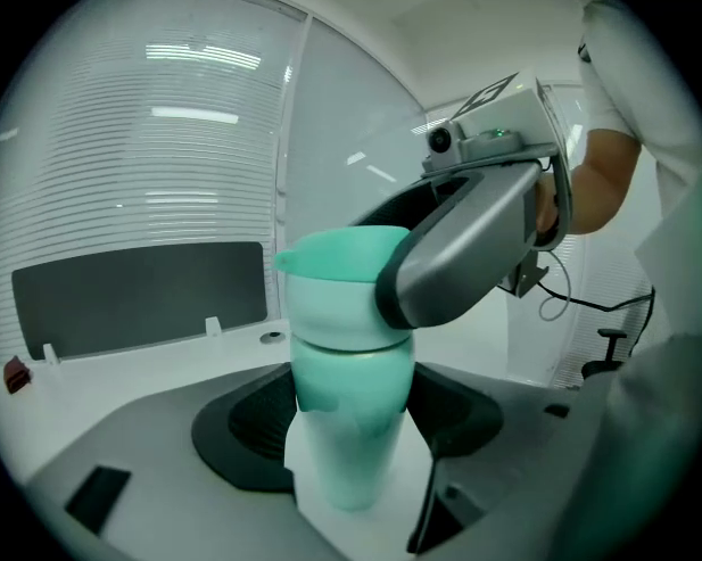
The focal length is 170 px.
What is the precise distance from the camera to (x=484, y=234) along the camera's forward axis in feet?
0.132

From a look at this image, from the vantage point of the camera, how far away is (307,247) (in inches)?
2.24

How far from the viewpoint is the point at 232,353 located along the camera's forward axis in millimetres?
329

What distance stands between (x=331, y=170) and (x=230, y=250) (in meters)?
0.498

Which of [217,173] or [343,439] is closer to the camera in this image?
[343,439]

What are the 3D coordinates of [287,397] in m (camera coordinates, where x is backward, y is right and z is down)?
(-0.069, -0.030, 0.056)

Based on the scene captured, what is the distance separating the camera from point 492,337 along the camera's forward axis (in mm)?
380

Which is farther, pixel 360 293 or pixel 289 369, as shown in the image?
pixel 289 369

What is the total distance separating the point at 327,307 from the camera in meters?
0.055

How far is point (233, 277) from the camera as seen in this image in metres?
0.420

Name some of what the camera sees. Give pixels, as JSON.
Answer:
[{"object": "teal bottle", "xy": [344, 443]}]

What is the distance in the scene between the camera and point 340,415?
0.199 ft

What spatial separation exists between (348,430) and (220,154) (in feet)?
2.152

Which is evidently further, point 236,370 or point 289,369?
point 236,370

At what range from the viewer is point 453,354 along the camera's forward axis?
1.088 ft

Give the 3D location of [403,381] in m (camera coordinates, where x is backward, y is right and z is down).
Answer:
(-0.064, 0.022, 0.043)

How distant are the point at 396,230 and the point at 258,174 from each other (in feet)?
1.964

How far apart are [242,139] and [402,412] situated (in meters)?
0.705
